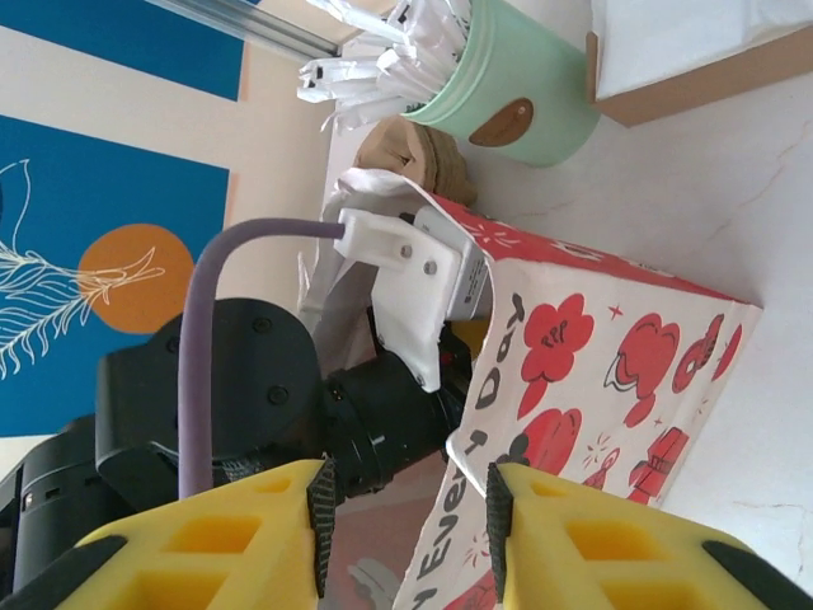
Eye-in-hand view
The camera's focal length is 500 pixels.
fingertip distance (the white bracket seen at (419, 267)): 0.131 meters.
